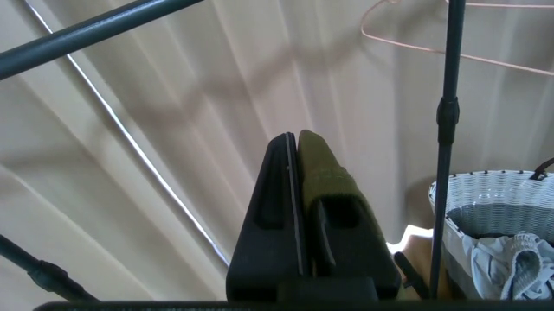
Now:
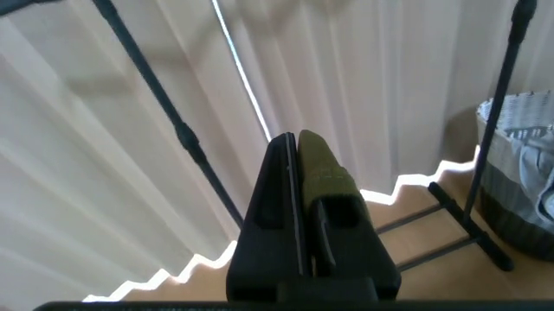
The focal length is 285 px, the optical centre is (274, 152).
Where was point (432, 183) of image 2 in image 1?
[397, 253]
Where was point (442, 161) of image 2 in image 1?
[408, 226]
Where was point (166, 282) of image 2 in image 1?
out of view
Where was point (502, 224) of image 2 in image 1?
out of view
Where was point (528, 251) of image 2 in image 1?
out of view
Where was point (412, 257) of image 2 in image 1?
out of view
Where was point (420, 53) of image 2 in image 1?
[362, 131]
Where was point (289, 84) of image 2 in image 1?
[216, 170]
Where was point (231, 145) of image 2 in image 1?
[160, 232]
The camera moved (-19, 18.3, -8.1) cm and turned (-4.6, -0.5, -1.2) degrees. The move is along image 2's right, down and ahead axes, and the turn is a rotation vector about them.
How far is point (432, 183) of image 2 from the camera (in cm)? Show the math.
Same point in image 1: (397, 253)
Lens distortion: small
Corrected for the turn = (397, 253) rotated by (4.6, 0.5, 1.2) degrees = (395, 231)
Shift in y = 231 - 183 = 48 px
Pixels from centre = 231 - 152 = 79 px
Depth = (focal length · move down - pixels from centre · move ahead) / shift = (285 · 18.3 - 79 · (-8.1)) / 48 = (5215.5 - (-639.9)) / 48 = 5855.4 / 48 = 122.0 cm
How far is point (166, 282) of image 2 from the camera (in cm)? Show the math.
Same point in image 1: out of view, so can't triangulate
Depth by eye ≈ 125.6 cm
